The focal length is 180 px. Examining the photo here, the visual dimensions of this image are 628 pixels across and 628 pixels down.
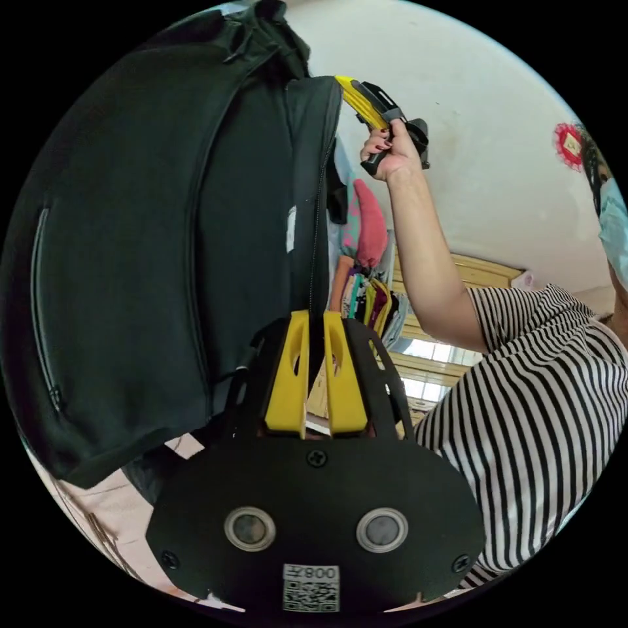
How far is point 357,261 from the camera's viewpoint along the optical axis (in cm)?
62.8
